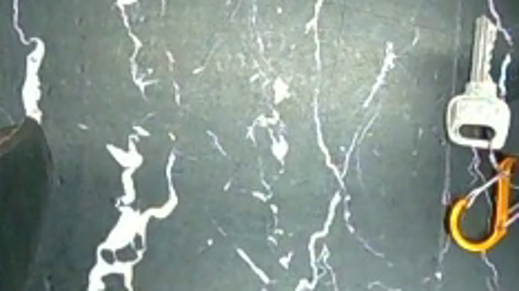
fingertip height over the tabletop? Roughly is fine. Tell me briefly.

The tips are 18 centimetres up.

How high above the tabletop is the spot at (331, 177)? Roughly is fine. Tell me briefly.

Its height is 0 centimetres.

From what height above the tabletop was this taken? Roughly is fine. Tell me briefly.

The camera is at 33 centimetres.

